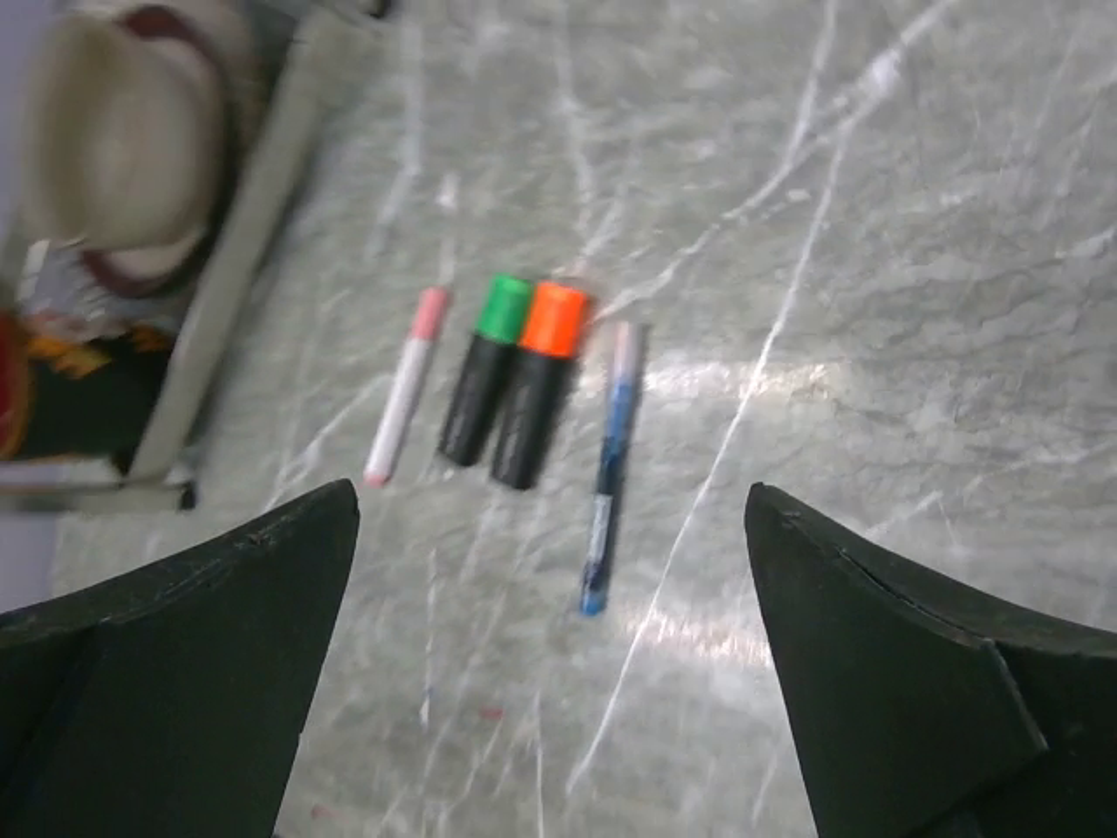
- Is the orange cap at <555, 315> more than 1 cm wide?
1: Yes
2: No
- 1
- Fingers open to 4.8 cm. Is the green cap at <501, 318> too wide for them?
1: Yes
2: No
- 2
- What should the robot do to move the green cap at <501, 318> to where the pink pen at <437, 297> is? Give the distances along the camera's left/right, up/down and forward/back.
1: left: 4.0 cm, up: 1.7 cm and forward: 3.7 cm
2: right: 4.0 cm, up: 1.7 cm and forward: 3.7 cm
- 1
